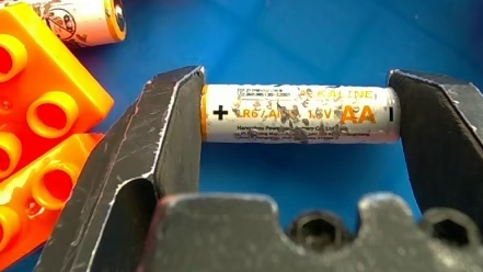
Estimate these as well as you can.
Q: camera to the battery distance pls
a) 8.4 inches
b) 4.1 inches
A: b)
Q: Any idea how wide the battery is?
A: 0.5 inches
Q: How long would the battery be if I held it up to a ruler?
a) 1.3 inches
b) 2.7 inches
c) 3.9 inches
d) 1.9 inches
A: d)
